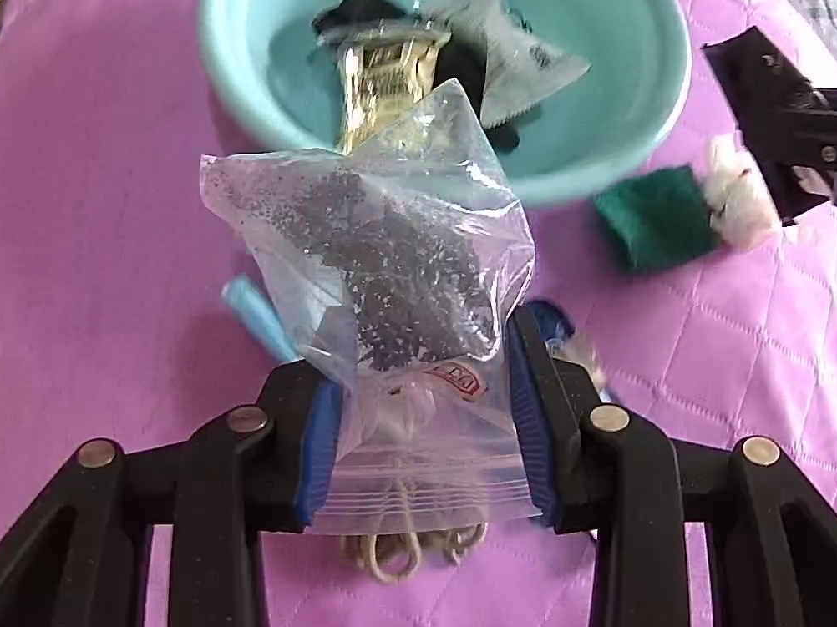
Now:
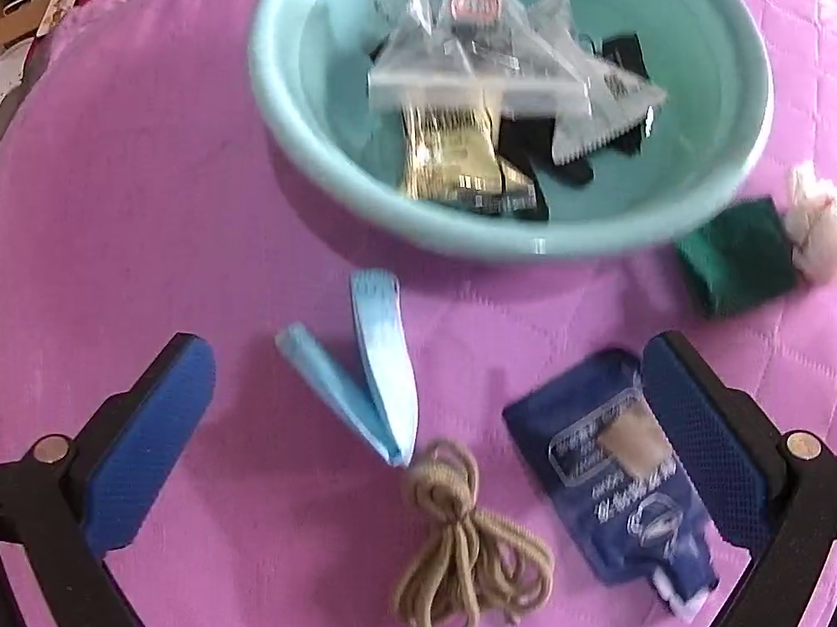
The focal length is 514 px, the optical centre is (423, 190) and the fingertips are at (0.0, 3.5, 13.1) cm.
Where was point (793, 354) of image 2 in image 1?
[711, 312]
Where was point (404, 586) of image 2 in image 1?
[349, 528]
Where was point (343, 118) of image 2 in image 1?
[285, 85]
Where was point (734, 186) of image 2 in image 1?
[650, 150]
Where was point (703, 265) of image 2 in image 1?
[622, 225]
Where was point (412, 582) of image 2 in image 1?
[356, 524]
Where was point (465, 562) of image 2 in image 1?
[404, 505]
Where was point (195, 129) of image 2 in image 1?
[143, 95]
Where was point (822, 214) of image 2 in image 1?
[739, 182]
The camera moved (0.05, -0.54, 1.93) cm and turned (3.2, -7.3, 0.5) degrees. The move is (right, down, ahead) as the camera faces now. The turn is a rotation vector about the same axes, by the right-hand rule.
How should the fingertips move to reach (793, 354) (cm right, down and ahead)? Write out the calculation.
Match in image 1: (711, 312)
Lens distortion: too large to triangulate
Depth by eye ≈ 23.1 cm
Right of the camera ≈ 21.6 cm
Down from the camera ≈ 9.6 cm
From the fingertips = (right, down, depth) - fingertips = (21.6, 9.6, 23.1) - (0.0, 3.5, 13.1) = (21.6, 6.1, 10.0) cm
Between the fingers? no
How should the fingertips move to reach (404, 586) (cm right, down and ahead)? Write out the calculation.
Match in image 1: (349, 528)
Lens distortion: too large to triangulate
Depth by eye ≈ 17.7 cm
Right of the camera ≈ -0.8 cm
Down from the camera ≈ 17.5 cm
From the fingertips = (right, down, depth) - fingertips = (-0.8, 17.5, 17.7) - (0.0, 3.5, 13.1) = (-0.8, 14.0, 4.6) cm
Between the fingers? no
